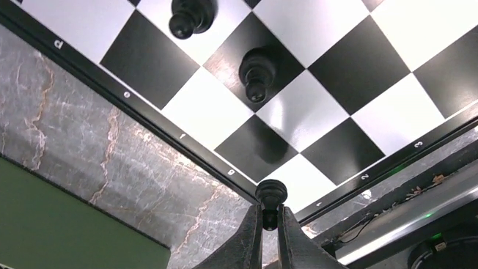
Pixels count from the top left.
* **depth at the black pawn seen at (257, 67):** 0.126 m
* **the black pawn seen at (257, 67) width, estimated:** 0.014 m
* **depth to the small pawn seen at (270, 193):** 0.151 m
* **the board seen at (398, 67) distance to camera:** 0.132 m
